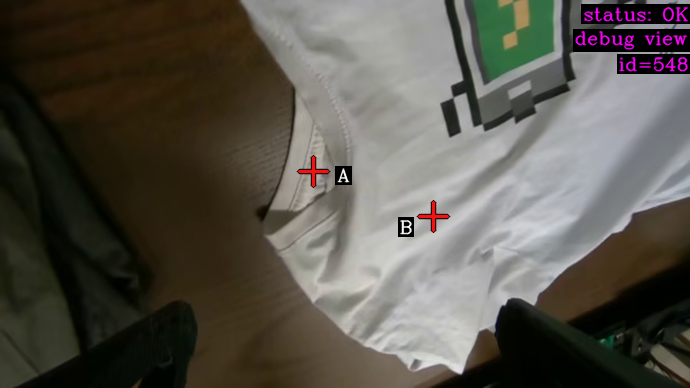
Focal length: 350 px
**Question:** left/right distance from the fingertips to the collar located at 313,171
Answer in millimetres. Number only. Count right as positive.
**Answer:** -22

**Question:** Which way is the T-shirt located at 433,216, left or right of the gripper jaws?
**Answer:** right

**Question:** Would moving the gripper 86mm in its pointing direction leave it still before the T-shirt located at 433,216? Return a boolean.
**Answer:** true

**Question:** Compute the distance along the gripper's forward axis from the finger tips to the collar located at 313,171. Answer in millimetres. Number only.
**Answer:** 141

